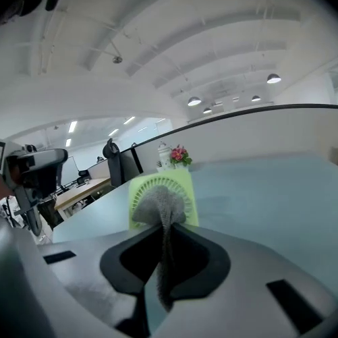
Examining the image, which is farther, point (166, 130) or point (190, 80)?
point (166, 130)

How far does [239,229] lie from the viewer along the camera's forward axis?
157mm

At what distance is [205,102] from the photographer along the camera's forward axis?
505.5cm

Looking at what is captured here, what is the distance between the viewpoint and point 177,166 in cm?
52.1

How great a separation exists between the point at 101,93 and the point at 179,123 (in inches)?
163.92

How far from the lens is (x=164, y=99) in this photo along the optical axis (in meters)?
4.209

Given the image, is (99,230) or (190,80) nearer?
(99,230)

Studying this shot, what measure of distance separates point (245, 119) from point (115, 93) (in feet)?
11.533

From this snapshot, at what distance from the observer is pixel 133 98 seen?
3007 millimetres

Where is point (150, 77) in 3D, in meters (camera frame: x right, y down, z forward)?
(-0.673, -3.342, 2.946)

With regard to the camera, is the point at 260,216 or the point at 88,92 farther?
the point at 88,92

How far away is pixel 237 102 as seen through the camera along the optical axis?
169.48 inches

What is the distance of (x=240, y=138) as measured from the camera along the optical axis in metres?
0.476

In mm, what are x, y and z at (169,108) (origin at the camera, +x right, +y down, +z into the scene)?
(-7, -2947, 4509)

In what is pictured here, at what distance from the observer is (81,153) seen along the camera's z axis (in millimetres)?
4389

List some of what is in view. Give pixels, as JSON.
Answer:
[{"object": "grey cloth", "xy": [159, 207]}]

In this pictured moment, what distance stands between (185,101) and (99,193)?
5.987m

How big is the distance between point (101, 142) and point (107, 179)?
5412 millimetres
